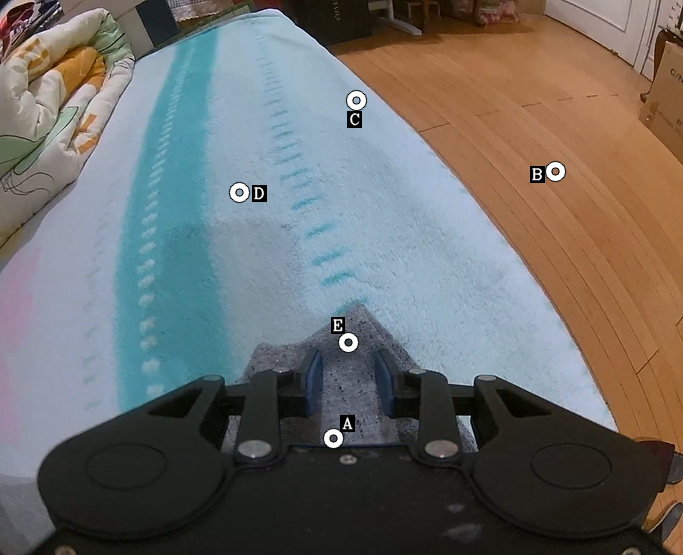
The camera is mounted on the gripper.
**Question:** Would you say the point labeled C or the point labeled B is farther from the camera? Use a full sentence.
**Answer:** From the camera's viewpoint, the farther of the point labeled C and the point labeled B is the point labeled B.

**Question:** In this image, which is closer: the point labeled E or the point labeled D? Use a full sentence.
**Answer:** Of the point labeled E and the point labeled D, the shallower in depth is the point labeled E.

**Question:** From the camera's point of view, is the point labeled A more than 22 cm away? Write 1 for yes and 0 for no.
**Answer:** 0

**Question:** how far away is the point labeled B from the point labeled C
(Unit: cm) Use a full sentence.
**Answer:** Measured in 3D, the distance from the point labeled C to the point labeled B is 62.8 cm.

